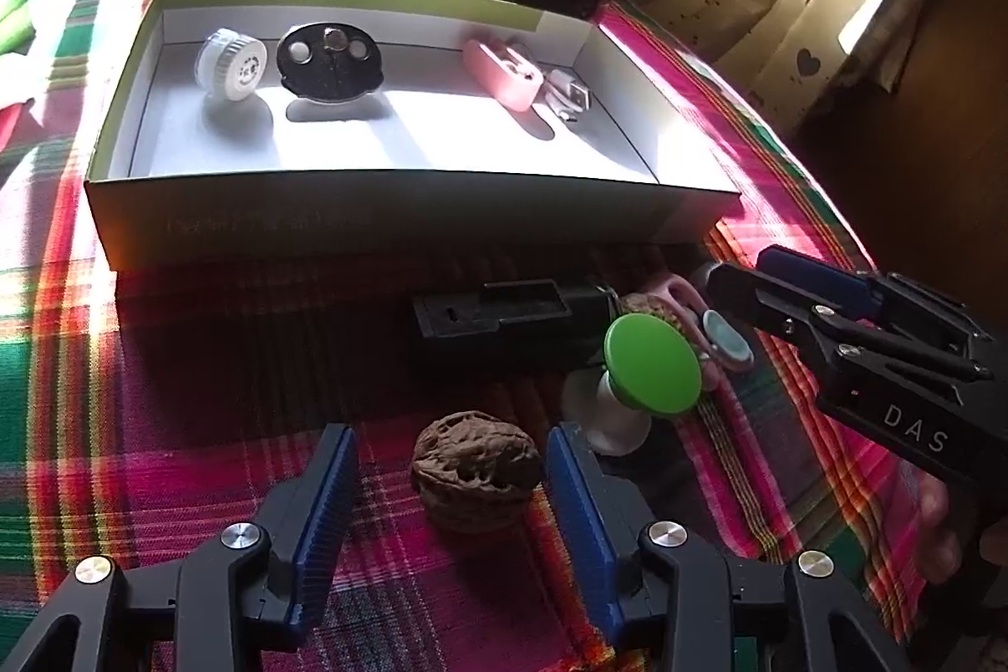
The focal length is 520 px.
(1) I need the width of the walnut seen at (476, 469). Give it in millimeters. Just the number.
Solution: 29
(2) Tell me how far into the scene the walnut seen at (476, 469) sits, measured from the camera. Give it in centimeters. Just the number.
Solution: 11.0
